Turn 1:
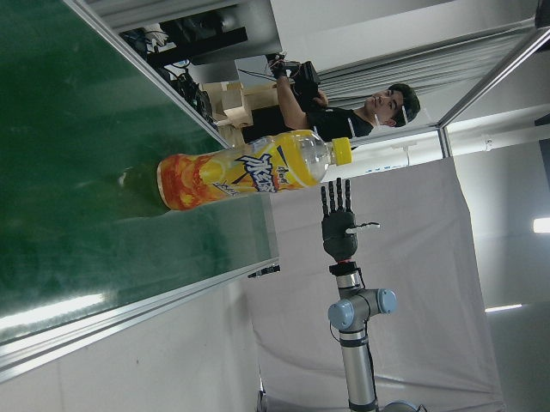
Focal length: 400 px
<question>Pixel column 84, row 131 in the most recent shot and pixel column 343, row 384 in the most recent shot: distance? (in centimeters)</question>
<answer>roughly 152 cm</answer>
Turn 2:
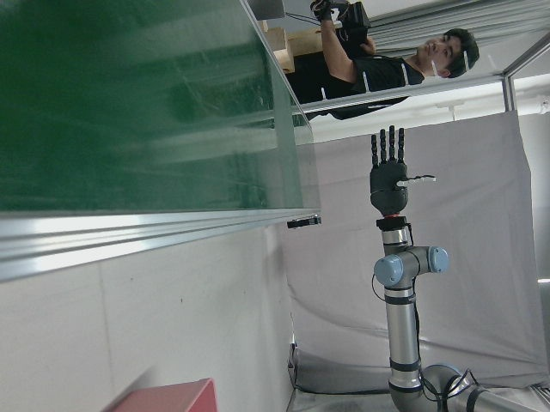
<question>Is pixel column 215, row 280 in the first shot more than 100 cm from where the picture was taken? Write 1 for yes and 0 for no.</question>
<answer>0</answer>
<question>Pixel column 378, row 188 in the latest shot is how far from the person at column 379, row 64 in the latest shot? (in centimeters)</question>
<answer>80 cm or so.</answer>
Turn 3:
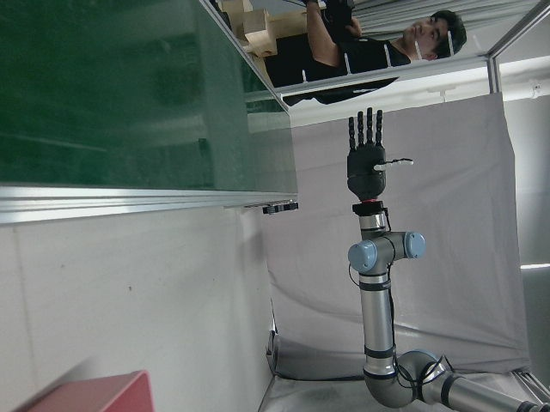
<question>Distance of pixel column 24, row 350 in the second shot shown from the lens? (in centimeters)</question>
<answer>That's 36 cm.</answer>
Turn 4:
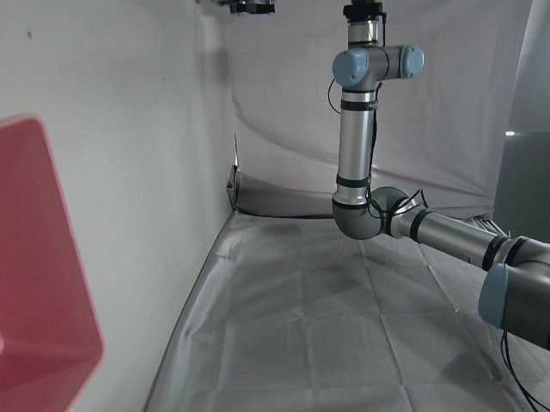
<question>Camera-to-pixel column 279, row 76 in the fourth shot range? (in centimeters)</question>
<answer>It's roughly 130 cm from the lens.</answer>
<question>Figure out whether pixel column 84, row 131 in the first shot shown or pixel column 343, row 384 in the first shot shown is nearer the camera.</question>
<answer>It's pixel column 84, row 131 in the first shot shown.</answer>
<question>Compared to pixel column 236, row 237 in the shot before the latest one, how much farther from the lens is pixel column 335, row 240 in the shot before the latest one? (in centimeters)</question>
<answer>That's about 29 cm.</answer>
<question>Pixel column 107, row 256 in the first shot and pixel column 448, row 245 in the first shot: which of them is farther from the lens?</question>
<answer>It's pixel column 448, row 245 in the first shot.</answer>
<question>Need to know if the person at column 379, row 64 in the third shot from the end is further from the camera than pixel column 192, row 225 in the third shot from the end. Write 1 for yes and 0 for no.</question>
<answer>1</answer>
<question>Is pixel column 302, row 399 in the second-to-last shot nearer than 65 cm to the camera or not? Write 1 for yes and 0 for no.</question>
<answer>0</answer>
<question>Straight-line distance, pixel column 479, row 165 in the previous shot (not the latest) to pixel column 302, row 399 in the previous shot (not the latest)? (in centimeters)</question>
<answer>103 cm or so.</answer>
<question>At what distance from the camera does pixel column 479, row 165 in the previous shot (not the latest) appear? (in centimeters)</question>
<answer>Roughly 144 cm from the viewpoint.</answer>
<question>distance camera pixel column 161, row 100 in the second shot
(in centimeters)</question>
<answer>Close to 23 cm.</answer>
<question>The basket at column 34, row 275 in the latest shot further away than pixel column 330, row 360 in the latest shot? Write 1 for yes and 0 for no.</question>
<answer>0</answer>
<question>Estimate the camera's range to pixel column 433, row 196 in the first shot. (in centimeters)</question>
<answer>I'd estimate 161 cm.</answer>
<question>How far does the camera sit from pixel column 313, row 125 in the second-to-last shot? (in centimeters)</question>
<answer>Approximately 157 cm.</answer>
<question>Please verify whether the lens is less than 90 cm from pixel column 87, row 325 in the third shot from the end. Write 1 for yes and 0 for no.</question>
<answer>1</answer>
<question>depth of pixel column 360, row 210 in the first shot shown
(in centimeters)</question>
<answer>It's roughly 166 cm from the lens.</answer>
